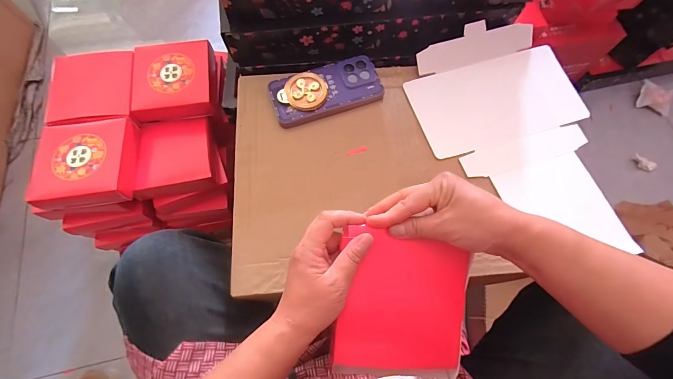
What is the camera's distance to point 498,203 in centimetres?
27.3

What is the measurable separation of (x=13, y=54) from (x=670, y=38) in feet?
5.937

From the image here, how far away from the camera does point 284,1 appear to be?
0.411m

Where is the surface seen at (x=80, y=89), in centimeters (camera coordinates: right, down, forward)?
(-47.2, -18.4, 58.9)

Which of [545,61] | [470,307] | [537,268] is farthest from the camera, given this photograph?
[470,307]

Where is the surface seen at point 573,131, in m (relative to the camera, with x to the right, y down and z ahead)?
(0.324, -0.080, 0.435)

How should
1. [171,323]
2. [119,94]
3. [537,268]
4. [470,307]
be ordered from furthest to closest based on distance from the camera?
1. [470,307]
2. [119,94]
3. [171,323]
4. [537,268]

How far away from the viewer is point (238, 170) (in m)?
0.408

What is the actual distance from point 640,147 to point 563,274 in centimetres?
100.6

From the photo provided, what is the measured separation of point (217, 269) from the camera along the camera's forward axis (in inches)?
14.93

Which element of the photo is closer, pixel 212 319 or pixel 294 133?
pixel 212 319

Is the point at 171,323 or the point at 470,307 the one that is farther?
the point at 470,307

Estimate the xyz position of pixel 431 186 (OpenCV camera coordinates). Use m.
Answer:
(0.089, -0.002, 0.296)

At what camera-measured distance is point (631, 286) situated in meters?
0.228

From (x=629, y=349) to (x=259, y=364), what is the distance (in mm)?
284

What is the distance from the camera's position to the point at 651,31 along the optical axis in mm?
854

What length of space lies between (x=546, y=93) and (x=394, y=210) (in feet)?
1.058

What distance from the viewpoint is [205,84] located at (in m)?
0.546

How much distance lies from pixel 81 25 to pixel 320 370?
1.324 metres

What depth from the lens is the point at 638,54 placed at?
0.911m

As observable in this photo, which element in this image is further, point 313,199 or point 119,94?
point 119,94

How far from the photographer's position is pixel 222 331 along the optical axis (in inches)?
13.86

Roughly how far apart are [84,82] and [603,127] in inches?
52.52
